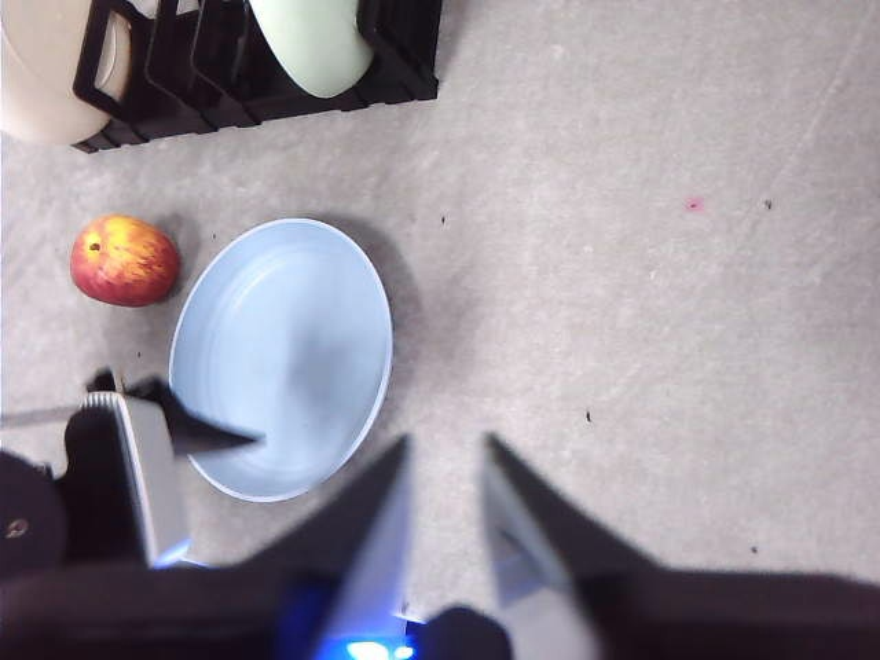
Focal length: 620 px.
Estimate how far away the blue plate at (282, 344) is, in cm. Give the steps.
Physical span ≈ 19.7 cm
Opposite edges: (249, 231), (317, 483)
Span in pixels = √((317 − 249)² + (483 − 231)²) = 261 px
Distance = focal length × physical span / span in pixels = 620 × 19.7 / 261 = 46.8 cm
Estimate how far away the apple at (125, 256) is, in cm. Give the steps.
Physical span ≈ 7.0 cm
Opposite edges: (114, 304), (135, 219)
Span in pixels = √((135 − 114)² + (304 − 219)²) = 88 px
Distance = focal length × physical span / span in pixels = 620 × 7.0 / 88 = 49.3 cm
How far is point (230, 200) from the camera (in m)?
0.52
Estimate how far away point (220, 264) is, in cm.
48.8
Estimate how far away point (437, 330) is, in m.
0.41
